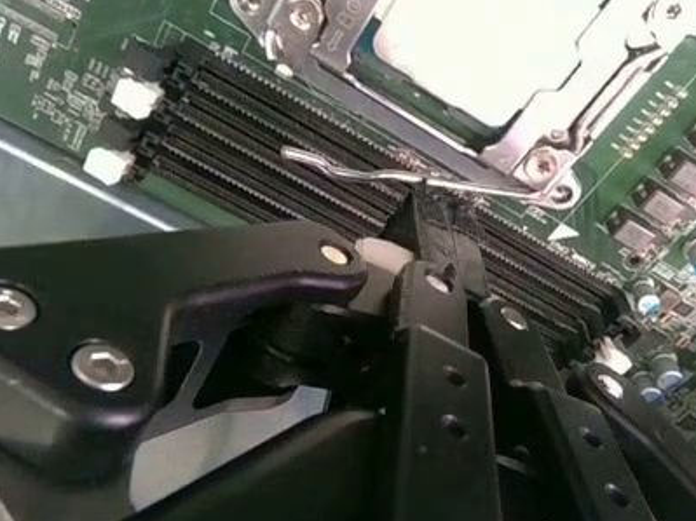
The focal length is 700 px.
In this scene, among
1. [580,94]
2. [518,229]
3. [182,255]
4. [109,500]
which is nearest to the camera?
[109,500]

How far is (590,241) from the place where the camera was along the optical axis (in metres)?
0.19

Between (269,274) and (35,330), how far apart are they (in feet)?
0.11

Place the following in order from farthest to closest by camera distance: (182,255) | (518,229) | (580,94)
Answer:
(518,229) > (580,94) > (182,255)

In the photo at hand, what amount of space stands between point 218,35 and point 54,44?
0.136ft

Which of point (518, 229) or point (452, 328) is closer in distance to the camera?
point (452, 328)

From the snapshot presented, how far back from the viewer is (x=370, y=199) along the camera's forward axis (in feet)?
0.62

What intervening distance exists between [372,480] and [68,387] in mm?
33

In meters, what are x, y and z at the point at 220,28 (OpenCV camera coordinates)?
(-0.030, -0.056, 0.169)

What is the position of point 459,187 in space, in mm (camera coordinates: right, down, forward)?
(30, -20, 185)

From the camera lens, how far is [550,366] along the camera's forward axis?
11.4cm

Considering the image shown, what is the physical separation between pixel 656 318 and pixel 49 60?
0.601 ft

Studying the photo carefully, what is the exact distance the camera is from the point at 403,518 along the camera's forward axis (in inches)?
2.55

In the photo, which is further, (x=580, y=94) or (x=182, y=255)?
(x=580, y=94)

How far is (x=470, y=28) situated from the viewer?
15.5 centimetres

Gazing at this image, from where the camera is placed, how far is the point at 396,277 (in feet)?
0.40

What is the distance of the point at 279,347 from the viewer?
108mm

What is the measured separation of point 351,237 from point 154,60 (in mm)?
70

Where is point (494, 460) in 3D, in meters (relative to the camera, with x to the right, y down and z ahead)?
(0.017, 0.023, 0.079)

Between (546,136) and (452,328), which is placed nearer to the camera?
(452,328)

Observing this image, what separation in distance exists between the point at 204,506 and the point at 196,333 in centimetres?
2.9

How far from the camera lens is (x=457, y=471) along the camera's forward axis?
74mm

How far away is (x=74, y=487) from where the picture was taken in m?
0.07
